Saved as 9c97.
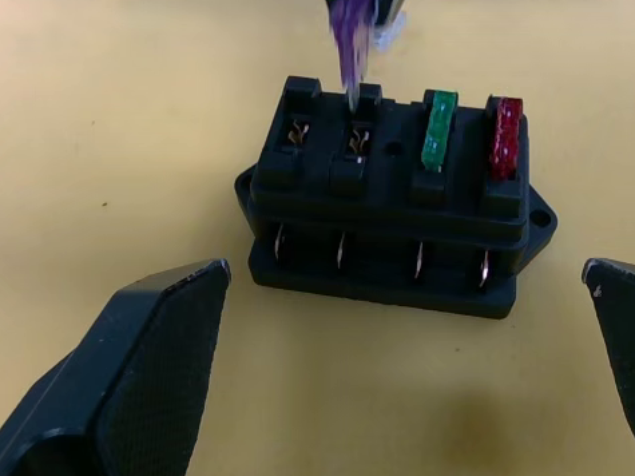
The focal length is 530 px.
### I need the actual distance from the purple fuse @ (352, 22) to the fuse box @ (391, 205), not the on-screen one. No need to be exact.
0.04 m

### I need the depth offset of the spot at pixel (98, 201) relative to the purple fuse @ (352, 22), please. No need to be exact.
0.06 m

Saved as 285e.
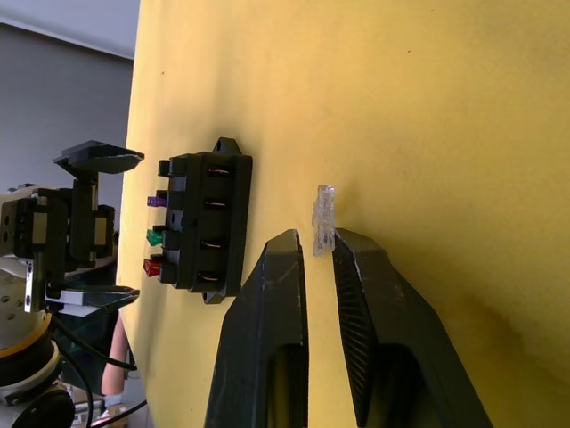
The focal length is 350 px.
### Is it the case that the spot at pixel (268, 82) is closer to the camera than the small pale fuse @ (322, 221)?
nope

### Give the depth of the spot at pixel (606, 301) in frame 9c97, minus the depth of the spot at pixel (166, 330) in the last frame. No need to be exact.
-0.18 m

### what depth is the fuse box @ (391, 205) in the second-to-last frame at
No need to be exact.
0.11 m

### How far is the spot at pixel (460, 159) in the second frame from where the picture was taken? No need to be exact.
0.08 m

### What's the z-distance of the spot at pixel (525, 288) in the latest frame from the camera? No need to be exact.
0.07 m

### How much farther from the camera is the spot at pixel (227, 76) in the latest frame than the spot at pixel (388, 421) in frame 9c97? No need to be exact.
0.09 m

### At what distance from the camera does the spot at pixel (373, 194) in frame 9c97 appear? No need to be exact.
0.11 m

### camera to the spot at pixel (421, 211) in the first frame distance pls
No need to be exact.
0.11 m

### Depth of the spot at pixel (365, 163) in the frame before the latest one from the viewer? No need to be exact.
0.11 m

